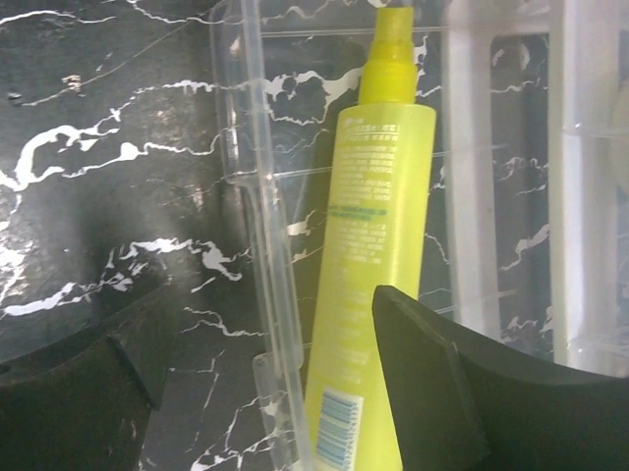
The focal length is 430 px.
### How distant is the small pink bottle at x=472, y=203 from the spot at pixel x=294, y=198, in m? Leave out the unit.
No small pink bottle in this image.

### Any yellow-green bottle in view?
Yes.

